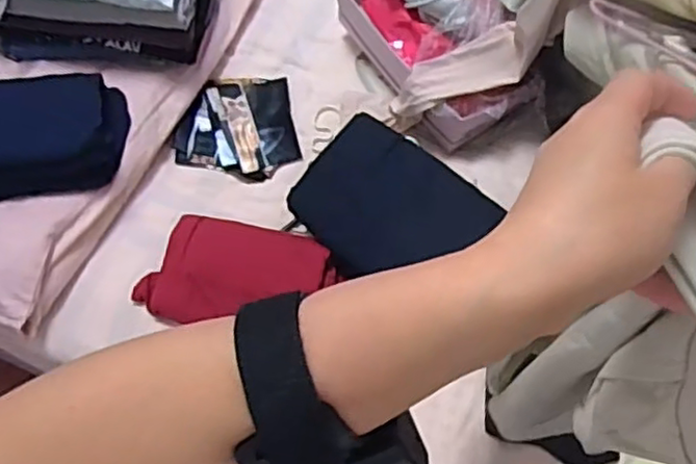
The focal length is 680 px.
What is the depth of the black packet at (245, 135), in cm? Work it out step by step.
Opposite edges: (172, 144), (299, 143)
Actual span ≈ 19.7 cm
Apparent span = √((299 - 172)² + (144 - 143)²) = 127 px
Depth = focal length · actual span / apparent span = 680 · 19.7 / 127 = 105.5 cm
